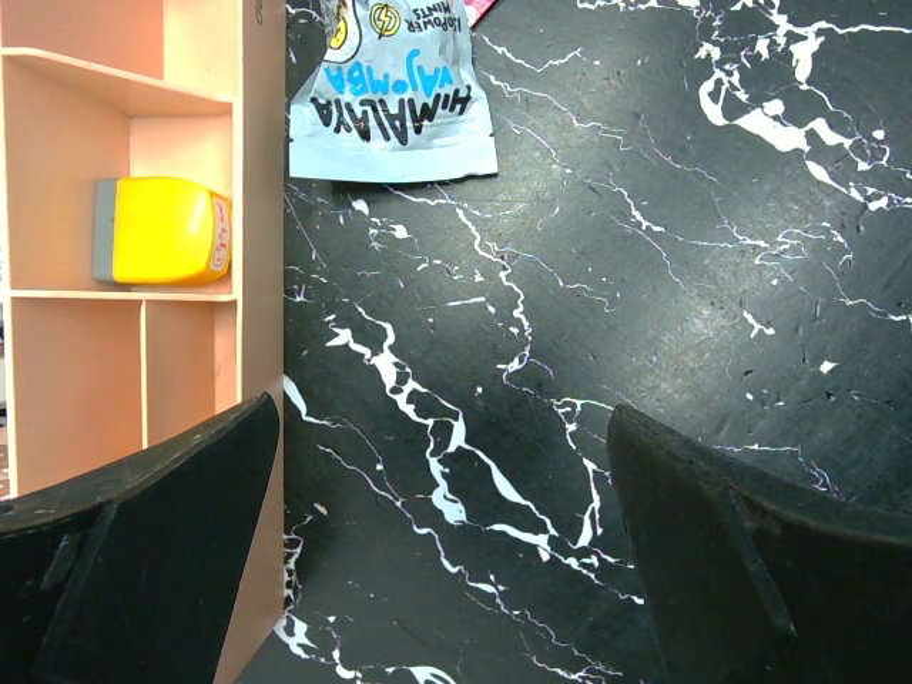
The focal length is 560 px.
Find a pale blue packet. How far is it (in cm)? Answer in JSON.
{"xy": [391, 110], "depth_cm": 23.9}
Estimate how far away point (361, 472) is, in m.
0.270
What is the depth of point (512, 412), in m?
0.258
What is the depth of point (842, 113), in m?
0.231
